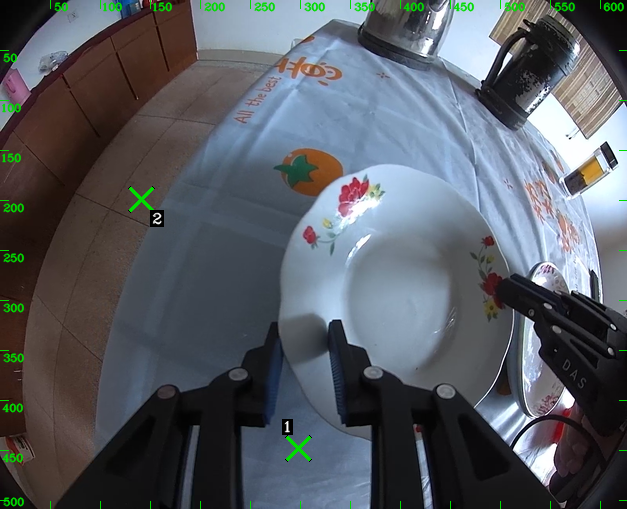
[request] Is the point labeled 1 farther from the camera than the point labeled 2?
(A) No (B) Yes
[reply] A
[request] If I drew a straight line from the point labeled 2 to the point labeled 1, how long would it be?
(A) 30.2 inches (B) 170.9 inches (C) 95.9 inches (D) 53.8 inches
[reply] D
